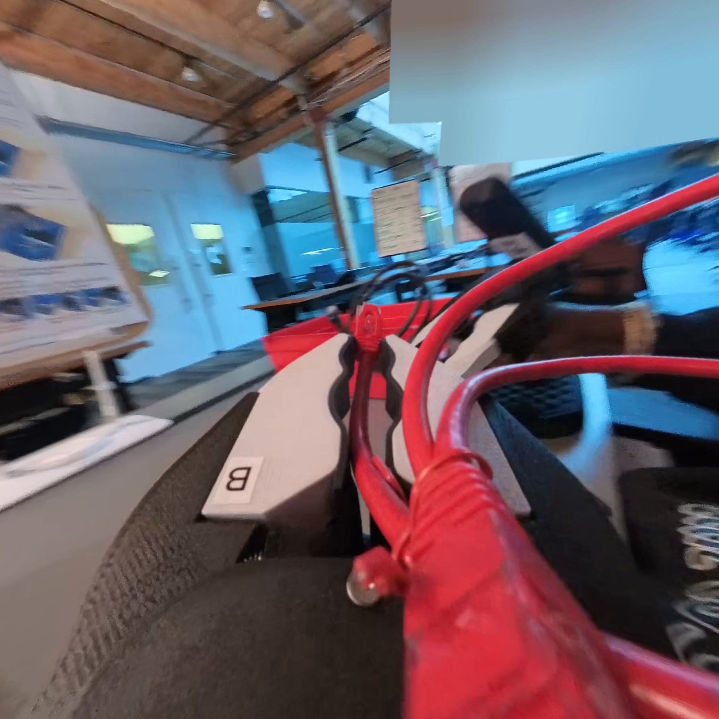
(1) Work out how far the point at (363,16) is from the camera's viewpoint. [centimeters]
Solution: Approximately 323.5 cm.
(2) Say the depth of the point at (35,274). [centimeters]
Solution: That's 45.5 cm.
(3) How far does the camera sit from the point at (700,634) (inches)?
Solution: Roughly 4.9 in from the viewpoint.
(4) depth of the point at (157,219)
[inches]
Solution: About 179.9 in.
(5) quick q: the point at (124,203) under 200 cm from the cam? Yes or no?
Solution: No
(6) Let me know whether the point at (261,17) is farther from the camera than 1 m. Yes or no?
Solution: Yes
